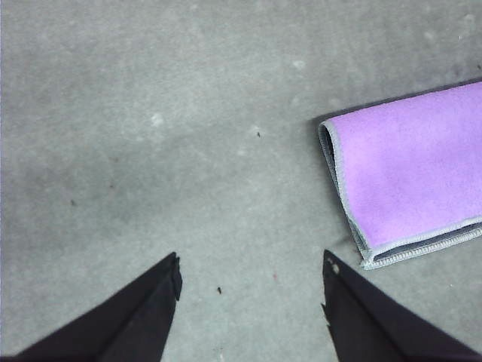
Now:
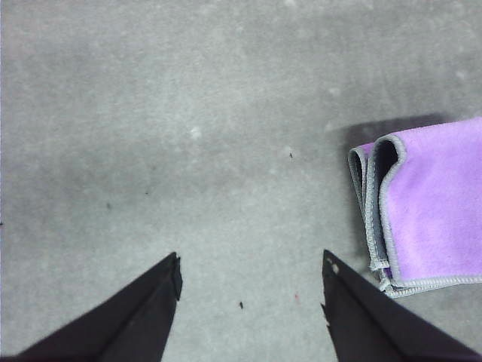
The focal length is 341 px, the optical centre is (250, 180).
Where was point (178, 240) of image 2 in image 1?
[149, 231]
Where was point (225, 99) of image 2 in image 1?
[185, 82]
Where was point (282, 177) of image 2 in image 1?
[251, 158]
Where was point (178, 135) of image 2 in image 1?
[138, 123]
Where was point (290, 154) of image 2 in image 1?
[257, 134]
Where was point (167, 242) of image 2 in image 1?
[137, 234]
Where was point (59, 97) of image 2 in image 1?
[11, 96]
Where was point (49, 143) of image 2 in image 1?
[5, 144]
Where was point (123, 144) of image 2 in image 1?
[82, 138]
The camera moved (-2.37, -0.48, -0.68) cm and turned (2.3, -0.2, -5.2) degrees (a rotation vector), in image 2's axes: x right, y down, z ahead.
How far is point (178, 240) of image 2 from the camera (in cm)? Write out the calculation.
In image 1: (149, 231)
Lens distortion: small
Corrected for the turn = (149, 231) rotated by (-2.3, 0.2, 5.2) degrees = (145, 236)
Parallax in x = 145 - 178 = -33 px
Pixels from centre = 145 - 250 = -105 px
Depth = (focal length · move right - pixels from centre · move ahead) / parallax = (341 · (-2.37) - (-105) · (-0.68)) / (-33) = (-808.17 - 71.4) / (-33) = -879.57 / (-33) = 26.7 cm
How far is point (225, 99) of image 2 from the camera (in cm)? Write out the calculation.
In image 1: (185, 82)
Lens distortion: small
Corrected for the turn = (185, 82) rotated by (-2.3, 0.2, 5.2) degrees = (195, 91)
Parallax in x = 195 - 225 = -30 px
Pixels from centre = 195 - 250 = -55 px
Depth = (focal length · move right - pixels from centre · move ahead) / parallax = (341 · (-2.37) - (-55) · (-0.68)) / (-30) = (-808.17 - 37.4) / (-30) = -845.57 / (-30) = 28.2 cm
